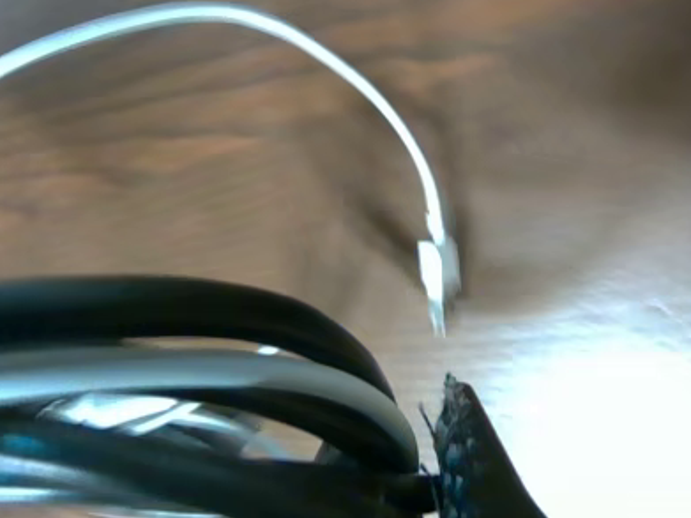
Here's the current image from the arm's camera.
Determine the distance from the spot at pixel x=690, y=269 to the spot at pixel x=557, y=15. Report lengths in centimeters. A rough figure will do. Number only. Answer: 8
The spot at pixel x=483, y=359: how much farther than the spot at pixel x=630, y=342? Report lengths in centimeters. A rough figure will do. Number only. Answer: 3
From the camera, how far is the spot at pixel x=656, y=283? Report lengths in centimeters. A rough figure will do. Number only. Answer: 15
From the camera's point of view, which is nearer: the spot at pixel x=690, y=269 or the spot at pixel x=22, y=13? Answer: spot at pixel x=690, y=269
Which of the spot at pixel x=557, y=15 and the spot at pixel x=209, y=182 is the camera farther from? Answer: spot at pixel x=209, y=182
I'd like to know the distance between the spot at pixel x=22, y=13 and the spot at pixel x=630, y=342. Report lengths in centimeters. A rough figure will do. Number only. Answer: 33
